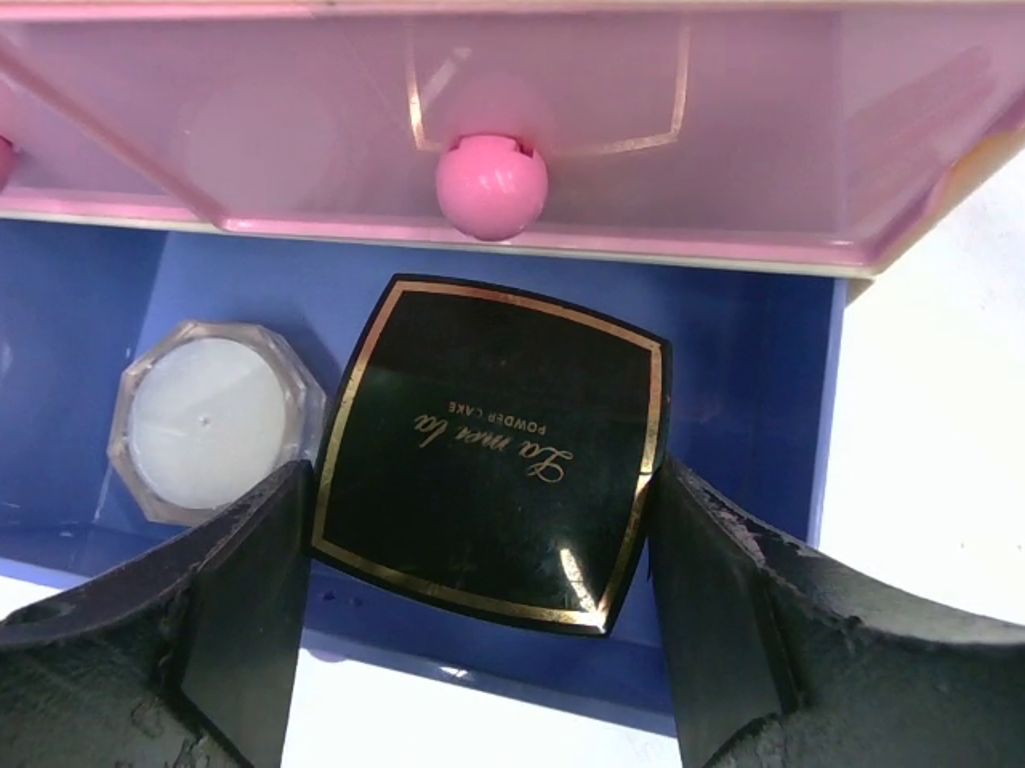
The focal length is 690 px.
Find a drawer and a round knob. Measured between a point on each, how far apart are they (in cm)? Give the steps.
Drawer: pixel (16, 511), depth ≈ 21.0 cm
Round knob: pixel (489, 175), depth ≈ 11.2 cm
Offset in the image plane ≈ 16.3 cm
Depth offset = 21.0 − 11.2 = 9.8 cm
Distance = √(offset in the image plane² + depth offset²) = √(16.3² + 9.8²) = 19.0 cm
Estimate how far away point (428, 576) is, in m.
0.122
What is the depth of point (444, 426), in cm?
12.8
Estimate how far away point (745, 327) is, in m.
0.220
